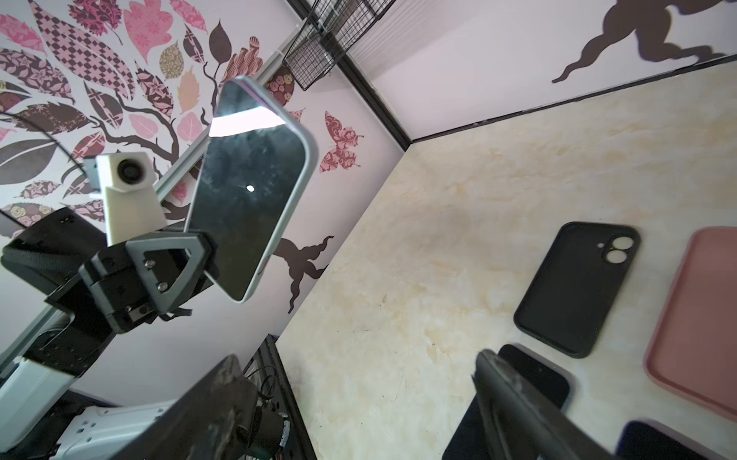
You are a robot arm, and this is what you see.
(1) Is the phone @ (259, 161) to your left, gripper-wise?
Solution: yes
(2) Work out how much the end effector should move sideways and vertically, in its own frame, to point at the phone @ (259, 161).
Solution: To center the phone @ (259, 161) on the tool axis, the gripper moves 5.8 cm left and 4.5 cm up.
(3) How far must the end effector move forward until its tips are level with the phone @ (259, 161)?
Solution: Along the tool axis, the phone @ (259, 161) sits beyond the tool tip by 9.6 cm.
